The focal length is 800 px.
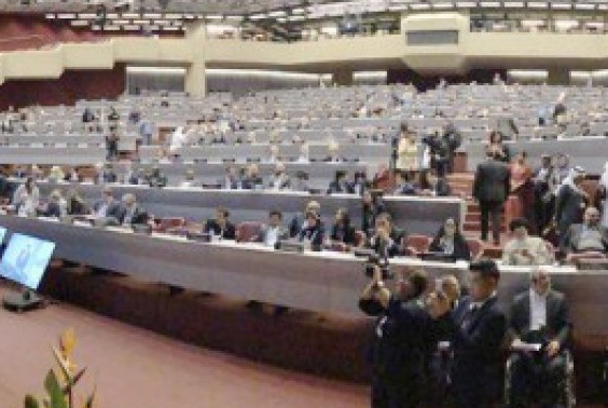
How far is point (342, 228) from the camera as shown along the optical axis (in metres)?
8.78

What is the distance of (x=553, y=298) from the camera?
5642 mm

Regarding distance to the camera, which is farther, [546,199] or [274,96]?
[274,96]

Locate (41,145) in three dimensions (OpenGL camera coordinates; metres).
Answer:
(-7.41, 1.67, -23.03)

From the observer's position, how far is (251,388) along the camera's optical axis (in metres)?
6.84

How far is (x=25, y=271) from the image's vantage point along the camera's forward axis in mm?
10346

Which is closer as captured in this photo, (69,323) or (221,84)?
(69,323)

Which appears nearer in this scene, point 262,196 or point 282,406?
point 282,406

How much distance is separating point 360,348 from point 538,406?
188 cm

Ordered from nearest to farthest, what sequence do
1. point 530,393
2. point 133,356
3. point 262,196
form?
point 530,393
point 133,356
point 262,196

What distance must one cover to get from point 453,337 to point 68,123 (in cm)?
2265

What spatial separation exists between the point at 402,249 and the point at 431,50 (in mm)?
27587

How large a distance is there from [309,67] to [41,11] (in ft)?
41.6

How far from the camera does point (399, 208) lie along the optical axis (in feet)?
32.4

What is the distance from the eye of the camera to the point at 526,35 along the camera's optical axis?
3428 centimetres

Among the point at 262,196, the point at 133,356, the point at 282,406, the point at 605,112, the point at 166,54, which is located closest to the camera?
the point at 282,406

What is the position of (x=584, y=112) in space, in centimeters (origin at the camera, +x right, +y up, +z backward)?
(678, 220, -1882)

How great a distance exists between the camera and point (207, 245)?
829cm

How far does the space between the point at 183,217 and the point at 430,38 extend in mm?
23270

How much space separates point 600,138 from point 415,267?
724 centimetres

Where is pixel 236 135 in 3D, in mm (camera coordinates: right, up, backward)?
(-1645, 1681, -19656)

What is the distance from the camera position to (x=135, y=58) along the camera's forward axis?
1443 inches

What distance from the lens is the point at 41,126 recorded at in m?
25.3
